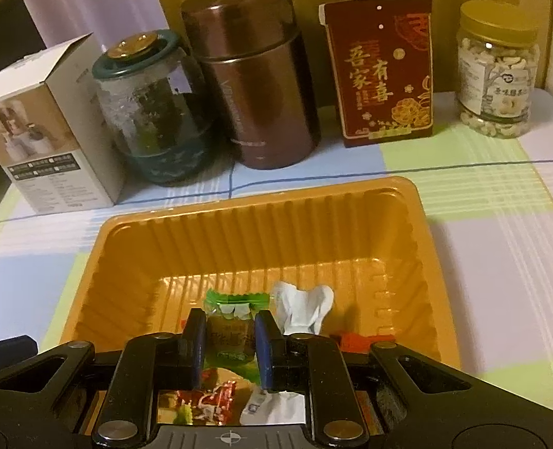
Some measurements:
point [406, 100] vs the green-topped candy at [229, 324] nearer camera: green-topped candy at [229, 324]
the green-topped candy at [229, 324] ↔ point [53, 184] distance (metres): 0.380
point [101, 302] depth estimate (metres): 0.283
